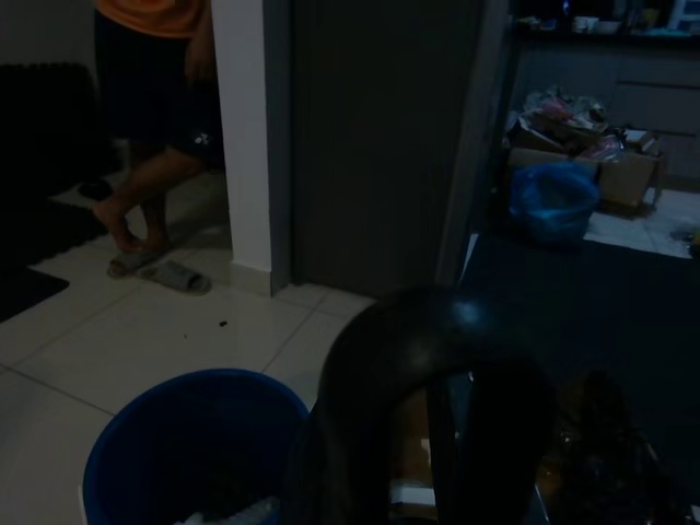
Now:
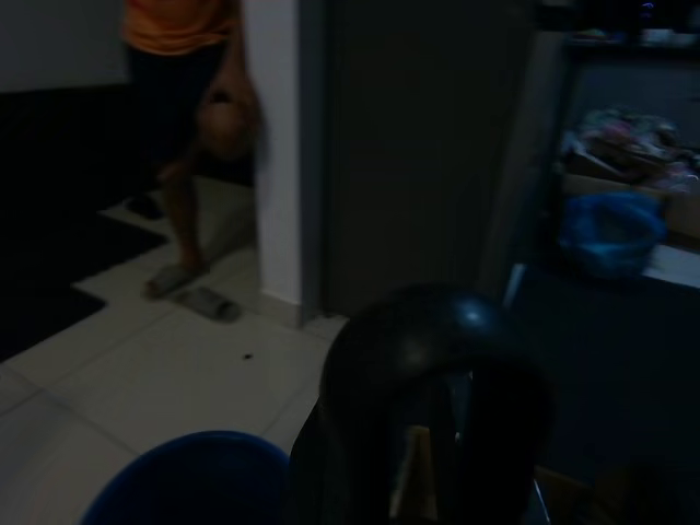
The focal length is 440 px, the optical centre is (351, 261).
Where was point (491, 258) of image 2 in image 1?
[452, 217]
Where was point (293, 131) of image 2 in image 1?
[262, 99]
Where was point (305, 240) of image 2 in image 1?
[275, 208]
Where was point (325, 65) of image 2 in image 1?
[290, 35]
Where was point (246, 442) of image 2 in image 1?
[242, 377]
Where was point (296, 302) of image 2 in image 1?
[268, 270]
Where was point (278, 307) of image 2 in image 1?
[249, 277]
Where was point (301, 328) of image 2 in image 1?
[273, 296]
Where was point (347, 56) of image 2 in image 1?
[311, 26]
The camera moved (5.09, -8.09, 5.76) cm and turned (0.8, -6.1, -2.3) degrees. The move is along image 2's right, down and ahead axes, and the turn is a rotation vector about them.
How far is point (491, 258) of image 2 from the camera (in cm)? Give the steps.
Same point in image 1: (452, 217)
Lens distortion: small
Without the rotation = (452, 217) rotated by (-0.8, 6.1, 2.3) degrees = (504, 227)
Disparity in y = 227 - 258 = -31 px
Pixels from centre = 227 - 261 = -34 px
Depth = (focal length * move down - pixels from centre * move ahead) / disparity = (440 * (-8.09) - (-34) * 5.76) / (-31) = (-3559.6 - (-195.84)) / (-31) = -3363.76 / (-31) = 108.5 cm
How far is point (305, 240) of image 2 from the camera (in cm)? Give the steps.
Same point in image 1: (275, 208)
Lens distortion: small
Without the rotation = (275, 208) rotated by (-0.8, 6.1, 2.3) degrees = (325, 213)
Disparity in y = 213 - 240 = -27 px
Pixels from centre = 213 - 261 = -48 px
Depth = (focal length * move down - pixels from centre * move ahead) / disparity = (440 * (-8.09) - (-48) * 5.76) / (-27) = (-3559.6 - (-276.48)) / (-27) = -3283.12 / (-27) = 121.6 cm
